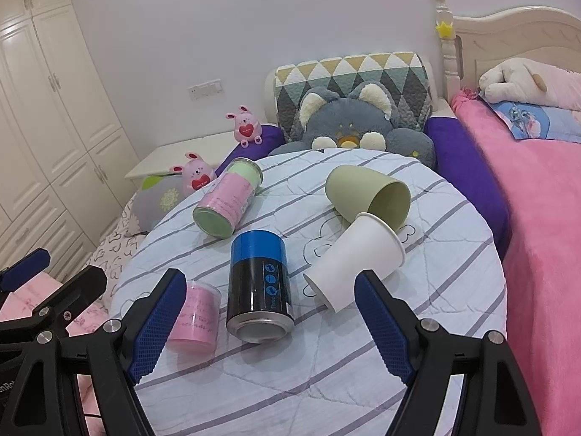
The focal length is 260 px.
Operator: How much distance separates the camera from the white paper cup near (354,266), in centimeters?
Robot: 22.8 centimeters
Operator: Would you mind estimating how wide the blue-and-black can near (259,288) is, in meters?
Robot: 0.062 meters
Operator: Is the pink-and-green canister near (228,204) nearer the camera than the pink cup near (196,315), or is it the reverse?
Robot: the pink cup
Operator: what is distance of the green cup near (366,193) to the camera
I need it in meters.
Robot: 0.280 meters
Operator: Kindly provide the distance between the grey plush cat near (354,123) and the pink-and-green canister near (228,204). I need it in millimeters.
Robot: 685 millimeters
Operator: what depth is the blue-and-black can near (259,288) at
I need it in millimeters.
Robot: 235 millimeters
